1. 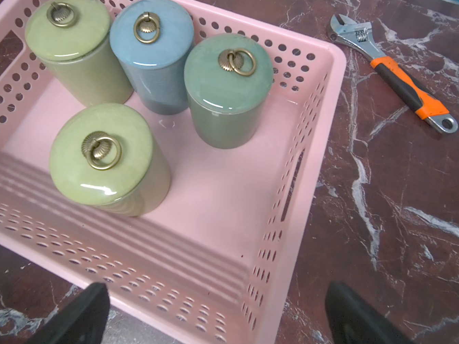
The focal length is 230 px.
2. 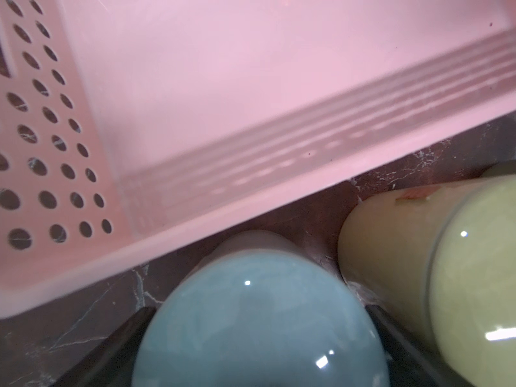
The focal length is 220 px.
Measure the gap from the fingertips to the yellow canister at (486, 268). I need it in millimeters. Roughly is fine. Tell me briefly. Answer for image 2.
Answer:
Approximately 80mm.
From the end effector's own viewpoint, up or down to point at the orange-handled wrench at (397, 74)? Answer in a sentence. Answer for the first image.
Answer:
Shift up.
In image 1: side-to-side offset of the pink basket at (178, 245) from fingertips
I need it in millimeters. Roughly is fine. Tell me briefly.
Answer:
Just about 41mm to the left.
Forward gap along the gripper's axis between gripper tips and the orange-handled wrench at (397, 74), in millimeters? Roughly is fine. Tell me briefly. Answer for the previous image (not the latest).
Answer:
246mm forward.
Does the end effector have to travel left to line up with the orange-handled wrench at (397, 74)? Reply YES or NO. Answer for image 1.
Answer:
NO
